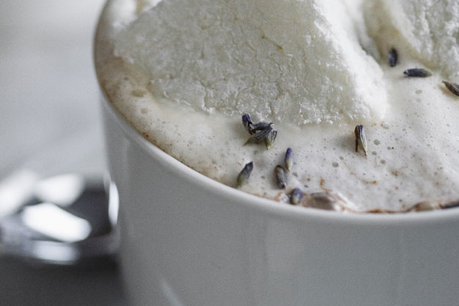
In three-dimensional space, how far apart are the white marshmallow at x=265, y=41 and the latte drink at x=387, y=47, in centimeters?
1.9 cm.
